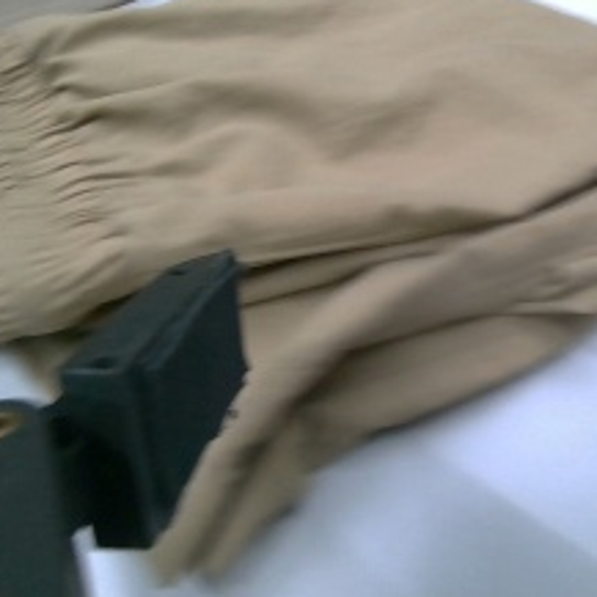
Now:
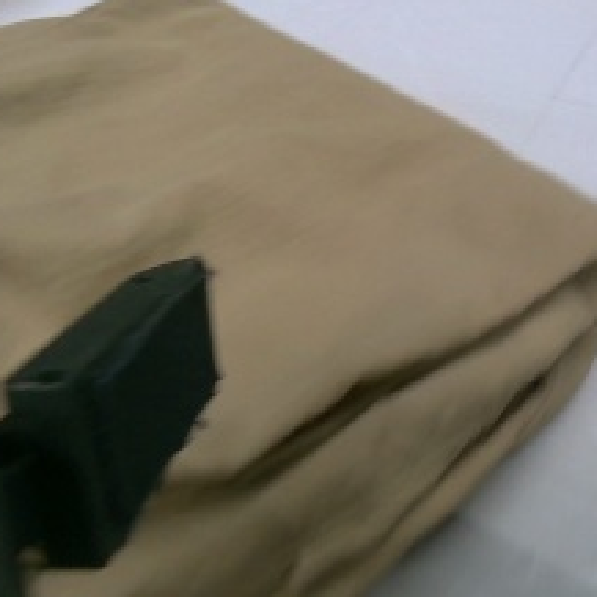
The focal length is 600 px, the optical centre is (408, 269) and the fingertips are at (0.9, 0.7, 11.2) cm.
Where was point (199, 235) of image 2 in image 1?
[442, 106]
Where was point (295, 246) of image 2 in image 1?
[515, 112]
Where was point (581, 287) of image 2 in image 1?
out of view
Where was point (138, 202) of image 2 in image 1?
[392, 82]
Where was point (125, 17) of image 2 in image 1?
out of view
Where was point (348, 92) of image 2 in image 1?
[550, 22]
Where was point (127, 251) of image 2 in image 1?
[389, 109]
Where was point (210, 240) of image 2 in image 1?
[451, 111]
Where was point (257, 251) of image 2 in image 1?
[482, 115]
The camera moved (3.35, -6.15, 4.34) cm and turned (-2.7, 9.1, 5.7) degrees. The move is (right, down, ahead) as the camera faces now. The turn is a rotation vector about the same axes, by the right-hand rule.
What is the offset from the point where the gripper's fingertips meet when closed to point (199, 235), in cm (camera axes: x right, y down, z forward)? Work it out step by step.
Match in image 1: (442, 106)
Lens distortion: small
Without the rotation = (442, 106) rotated by (2.7, -9.1, -5.7) degrees = (328, 76)
Shift in y = 76 - 235 = -159 px
Pixels from centre = 76 - 269 = -193 px
Depth = (focal length * move down - pixels from centre * move ahead) / shift = (600 * (-6.15) - (-193) * 4.34) / (-159) = (-3690 - (-837.62)) / (-159) = -2852.38 / (-159) = 17.9 cm
Right of the camera = (x - centre x) * depth / focal length = (199 - 408) * 17.9 / 600 = -6.2 cm
Down from the camera = (y - centre y) * depth / focal length = (235 - 269) * 17.9 / 600 = -1.0 cm
From the fingertips = (right, down, depth) - fingertips = (-6.2, -1.0, 17.9) - (0.9, 0.7, 11.2) = (-7.1, -1.7, 6.7) cm
Is that point where the fingertips would close? no
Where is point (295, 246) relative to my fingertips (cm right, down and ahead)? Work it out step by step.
Match in image 1: (515, 112)
Lens distortion: small
Without the rotation = (515, 112) rotated by (2.7, -9.1, -5.7) degrees = (402, 79)
Shift in y = 79 - 246 = -167 px
Pixels from centre = 79 - 269 = -190 px
Depth = (focal length * move down - pixels from centre * move ahead) / shift = (600 * (-6.15) - (-190) * 4.34) / (-167) = (-3690 - (-824.6)) / (-167) = -2865.4 / (-167) = 17.2 cm
Right of the camera = (x - centre x) * depth / focal length = (295 - 408) * 17.2 / 600 = -3.2 cm
Down from the camera = (y - centre y) * depth / focal length = (246 - 269) * 17.2 / 600 = -0.7 cm
From the fingertips = (right, down, depth) - fingertips = (-3.2, -0.7, 17.2) - (0.9, 0.7, 11.2) = (-4.1, -1.4, 6.0) cm
Is that point where the fingertips would close? no
